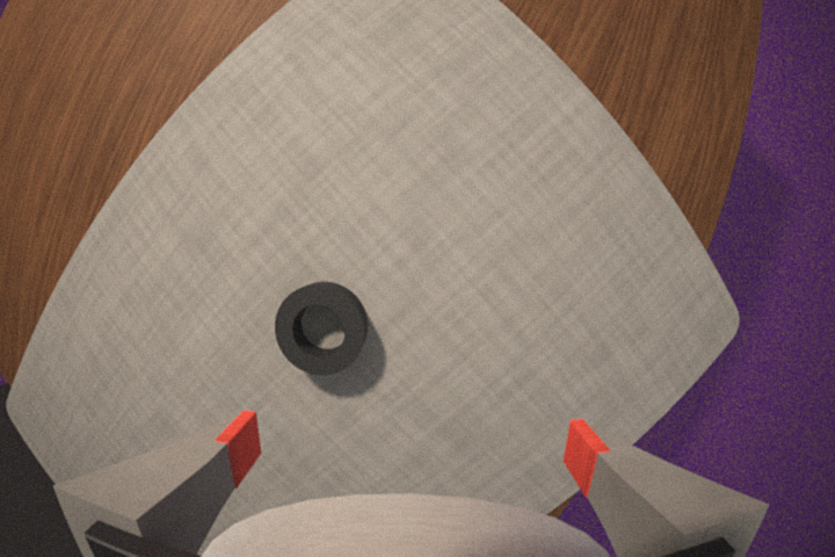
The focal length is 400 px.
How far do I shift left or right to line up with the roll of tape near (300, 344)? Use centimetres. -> left 7.0 centimetres
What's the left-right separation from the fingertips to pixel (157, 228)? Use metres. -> left 0.185 metres
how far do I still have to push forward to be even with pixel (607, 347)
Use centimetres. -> 13.0 centimetres
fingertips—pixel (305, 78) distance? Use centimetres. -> 22.7 centimetres
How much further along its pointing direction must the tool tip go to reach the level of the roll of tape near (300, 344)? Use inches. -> 4.6 inches
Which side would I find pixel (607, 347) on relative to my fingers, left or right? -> right
